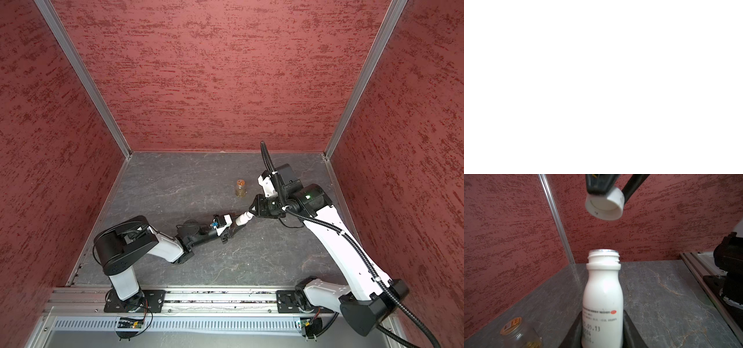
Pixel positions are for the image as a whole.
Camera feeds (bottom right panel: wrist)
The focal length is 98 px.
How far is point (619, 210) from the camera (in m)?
0.08
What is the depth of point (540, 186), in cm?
61.1
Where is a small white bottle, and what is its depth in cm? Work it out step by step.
Position in the image: (603, 289)
Opposite edges: (582, 298), (623, 298)
Apparent size = 623 - 582 = 41 px
Actual size ≈ 3.1 cm
Distance = focal length · actual size / apparent size = 98 · 3.1 / 41 = 7.4 cm
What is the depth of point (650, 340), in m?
0.21
